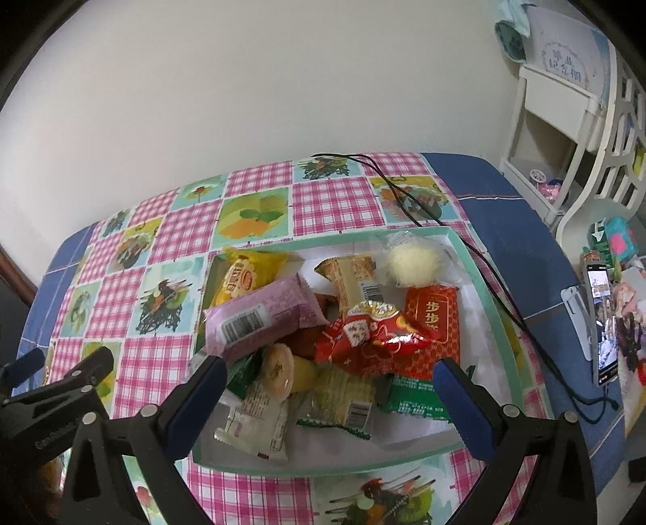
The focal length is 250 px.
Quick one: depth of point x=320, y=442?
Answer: It's about 18.1 centimeters away.
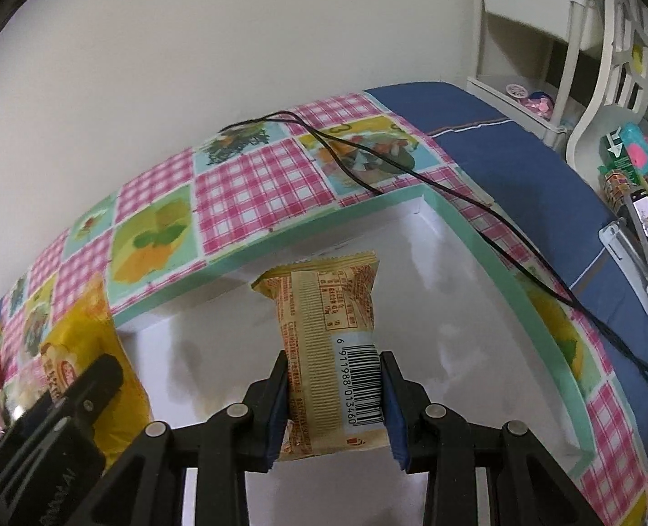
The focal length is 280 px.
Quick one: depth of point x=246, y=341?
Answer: It's about 17.7 centimeters away.
